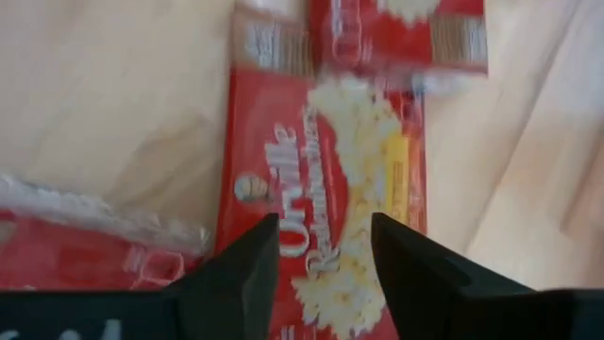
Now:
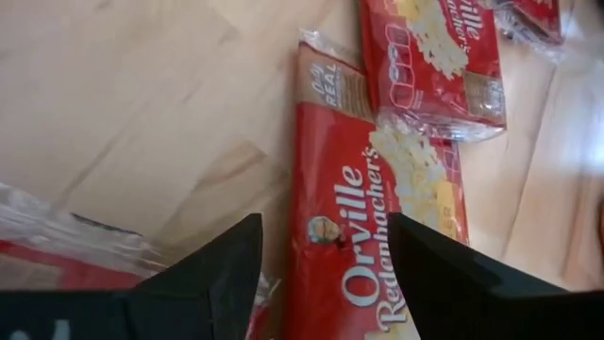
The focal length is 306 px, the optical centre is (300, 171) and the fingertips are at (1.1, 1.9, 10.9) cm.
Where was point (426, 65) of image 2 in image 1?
[380, 13]
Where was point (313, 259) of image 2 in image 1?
[238, 214]
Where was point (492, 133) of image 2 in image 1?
[469, 81]
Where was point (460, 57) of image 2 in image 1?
[426, 2]
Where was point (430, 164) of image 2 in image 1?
[382, 119]
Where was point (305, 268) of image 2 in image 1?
[229, 223]
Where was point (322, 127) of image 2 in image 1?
[255, 89]
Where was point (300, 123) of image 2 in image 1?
[233, 86]
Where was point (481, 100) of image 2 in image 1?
[453, 44]
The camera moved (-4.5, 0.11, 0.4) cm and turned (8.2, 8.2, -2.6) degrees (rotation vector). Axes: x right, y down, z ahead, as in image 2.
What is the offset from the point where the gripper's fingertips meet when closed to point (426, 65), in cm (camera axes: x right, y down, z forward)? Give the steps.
Match in image 1: (380, 13)
Lens distortion: small
With the camera's turn undone = (380, 13) rotated by (-8.2, -8.2, 2.6) degrees = (337, 71)
Shift in x = 337 − 426 = -89 px
Pixels from centre = 337 − 300 = 37 px
Depth = (focal length × move right − pixels from centre × move ahead) ÷ shift = (306 × (-4.5) − 37 × 0.4) ÷ (-89) = (-1377 − 14.8) ÷ (-89) = -1391.8 ÷ (-89) = 15.6 cm
Right of the camera = (x − centre x) × depth ÷ focal length = (426 − 300) × 15.6 ÷ 306 = 6.4 cm
Down from the camera = (y − centre y) × depth ÷ focal length = (65 − 171) × 15.6 ÷ 306 = -5.4 cm
Offset = (right, down, depth) − fingertips = (6.4, -5.4, 15.6) − (1.1, 1.9, 10.9) = (5.3, -7.3, 4.7) cm
If I closed now, would that point be between the fingertips? no
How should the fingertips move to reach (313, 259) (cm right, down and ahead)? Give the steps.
Match in image 1: (238, 214)
Lens distortion: small
With the camera's turn undone = (238, 214) rotated by (-8.2, -8.2, 2.6) degrees = (185, 259)
Shift in x = 185 − 313 = -128 px
Pixels from centre = 185 − 300 = -115 px
Depth = (focal length × move right − pixels from centre × move ahead) ÷ shift = (306 × (-4.5) − (-115) × 0.4) ÷ (-128) = (-1377 − (-46)) ÷ (-128) = -1331 ÷ (-128) = 10.4 cm
Right of the camera = (x − centre x) × depth ÷ focal length = (313 − 300) × 10.4 ÷ 306 = 0.4 cm
Down from the camera = (y − centre y) × depth ÷ focal length = (259 − 171) × 10.4 ÷ 306 = 3.0 cm
Offset = (right, down, depth) − fingertips = (0.4, 3.0, 10.4) − (1.1, 1.9, 10.9) = (-0.7, 1.1, -0.5) cm
If I closed now, would that point be between the fingertips? yes
